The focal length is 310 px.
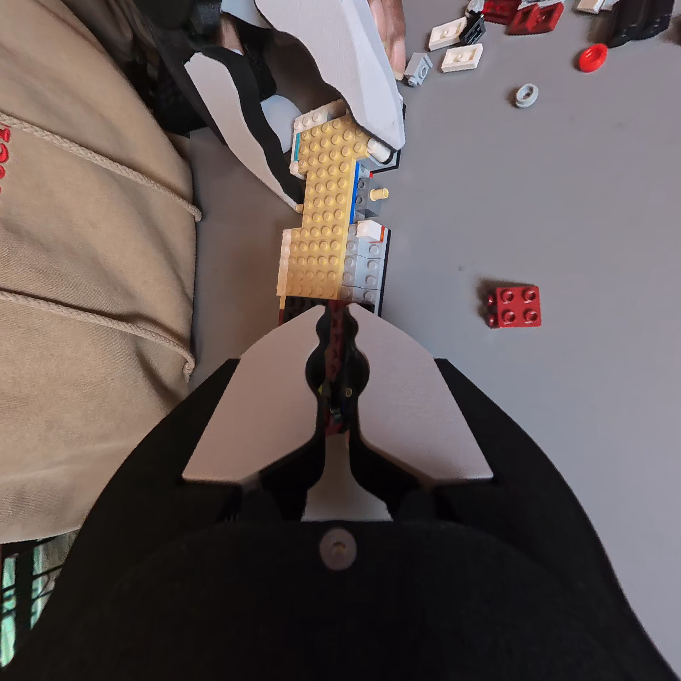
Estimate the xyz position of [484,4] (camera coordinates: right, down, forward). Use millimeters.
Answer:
(63, -147, 132)

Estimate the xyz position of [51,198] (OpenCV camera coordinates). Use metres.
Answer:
(-0.192, -0.095, 0.204)

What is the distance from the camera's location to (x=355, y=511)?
179mm

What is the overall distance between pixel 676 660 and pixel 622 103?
18.3 centimetres

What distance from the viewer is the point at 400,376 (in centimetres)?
8.9

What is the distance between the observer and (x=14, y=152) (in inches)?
7.50

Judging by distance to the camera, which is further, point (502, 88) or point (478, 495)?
point (502, 88)

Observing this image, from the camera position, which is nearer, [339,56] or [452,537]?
[452,537]

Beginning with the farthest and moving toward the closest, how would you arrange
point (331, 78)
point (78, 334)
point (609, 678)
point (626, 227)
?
point (78, 334)
point (331, 78)
point (626, 227)
point (609, 678)

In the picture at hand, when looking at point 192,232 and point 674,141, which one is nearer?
point 674,141

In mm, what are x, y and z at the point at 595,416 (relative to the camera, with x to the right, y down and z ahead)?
(91, 27, 113)

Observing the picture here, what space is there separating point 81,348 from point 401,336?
0.736 feet

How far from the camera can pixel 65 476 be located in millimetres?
226

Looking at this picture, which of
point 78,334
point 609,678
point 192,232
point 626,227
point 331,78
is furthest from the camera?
point 192,232

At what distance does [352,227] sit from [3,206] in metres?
0.214

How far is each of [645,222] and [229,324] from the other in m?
0.249

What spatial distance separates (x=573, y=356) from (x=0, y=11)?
38.2 centimetres

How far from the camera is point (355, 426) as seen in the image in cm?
7.6

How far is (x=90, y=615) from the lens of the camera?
0.146 ft

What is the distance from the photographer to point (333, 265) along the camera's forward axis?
161 millimetres

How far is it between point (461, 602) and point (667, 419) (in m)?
0.105

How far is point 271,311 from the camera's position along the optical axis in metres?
0.224

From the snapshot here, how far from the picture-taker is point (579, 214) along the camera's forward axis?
0.378ft
